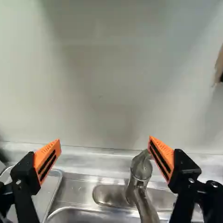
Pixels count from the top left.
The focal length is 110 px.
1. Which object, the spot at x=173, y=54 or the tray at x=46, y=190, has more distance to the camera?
the tray at x=46, y=190
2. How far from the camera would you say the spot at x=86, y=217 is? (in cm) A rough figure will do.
approximately 32 centimeters
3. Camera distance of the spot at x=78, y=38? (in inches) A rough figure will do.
approximately 8 inches
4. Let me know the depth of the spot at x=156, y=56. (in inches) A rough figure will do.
approximately 9 inches
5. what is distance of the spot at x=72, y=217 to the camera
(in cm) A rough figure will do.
approximately 32 centimeters
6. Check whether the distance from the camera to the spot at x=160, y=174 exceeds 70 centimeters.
no
